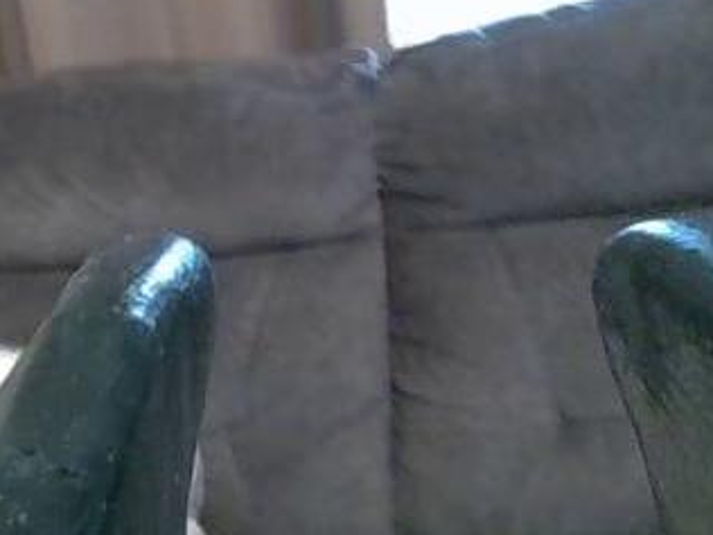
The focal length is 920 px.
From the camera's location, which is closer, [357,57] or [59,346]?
[59,346]

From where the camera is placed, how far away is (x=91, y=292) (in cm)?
7.8

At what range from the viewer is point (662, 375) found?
90 mm

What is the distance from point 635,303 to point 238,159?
2.736 feet

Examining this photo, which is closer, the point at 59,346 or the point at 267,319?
the point at 59,346

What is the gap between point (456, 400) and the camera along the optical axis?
0.84 metres

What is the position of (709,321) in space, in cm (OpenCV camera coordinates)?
(2.9, 0.5, 7.9)

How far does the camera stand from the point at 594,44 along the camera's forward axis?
879 mm

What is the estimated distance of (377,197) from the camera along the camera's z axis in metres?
0.91

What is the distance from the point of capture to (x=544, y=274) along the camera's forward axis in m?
0.85

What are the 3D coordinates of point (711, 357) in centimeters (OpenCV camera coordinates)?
(2.9, 0.8, 7.8)

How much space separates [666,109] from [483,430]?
1.073 feet

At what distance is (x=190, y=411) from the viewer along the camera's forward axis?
83 millimetres

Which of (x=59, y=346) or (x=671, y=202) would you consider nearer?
(x=59, y=346)

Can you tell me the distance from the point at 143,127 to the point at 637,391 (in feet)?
2.90

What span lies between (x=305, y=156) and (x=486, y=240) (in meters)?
0.19

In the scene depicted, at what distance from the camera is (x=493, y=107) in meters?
0.88

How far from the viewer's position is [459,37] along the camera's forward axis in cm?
95.6

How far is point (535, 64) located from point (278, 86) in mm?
258

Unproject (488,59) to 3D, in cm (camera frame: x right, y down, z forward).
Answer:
(12.6, -20.0, 90.8)

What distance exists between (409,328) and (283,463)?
0.17 metres
